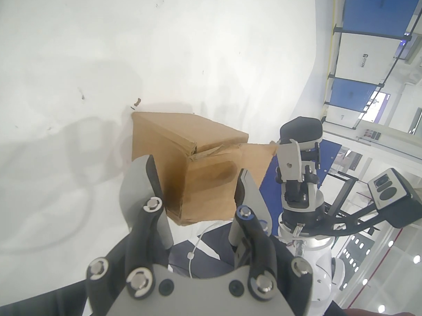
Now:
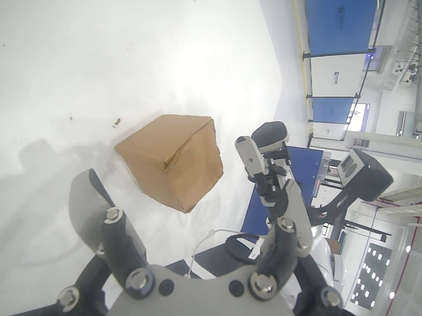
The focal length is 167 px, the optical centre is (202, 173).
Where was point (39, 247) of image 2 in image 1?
[50, 237]
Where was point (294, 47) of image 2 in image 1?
[327, 18]
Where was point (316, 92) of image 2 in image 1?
[339, 72]
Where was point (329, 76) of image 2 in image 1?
[357, 57]
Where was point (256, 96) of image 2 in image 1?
[287, 76]
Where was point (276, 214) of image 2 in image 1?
[294, 218]
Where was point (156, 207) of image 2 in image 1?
hidden
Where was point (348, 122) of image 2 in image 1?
[364, 110]
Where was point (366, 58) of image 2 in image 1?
[400, 44]
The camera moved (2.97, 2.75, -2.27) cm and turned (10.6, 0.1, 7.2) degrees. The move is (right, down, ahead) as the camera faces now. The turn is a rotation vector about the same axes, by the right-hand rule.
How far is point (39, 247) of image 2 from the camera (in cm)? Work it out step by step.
In image 1: (50, 237)
Lens distortion: too large to triangulate
Estimated depth ≈ 14.7 cm
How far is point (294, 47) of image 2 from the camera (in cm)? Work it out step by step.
In image 1: (327, 18)
Lens distortion: too large to triangulate
Estimated depth ≈ 271.9 cm
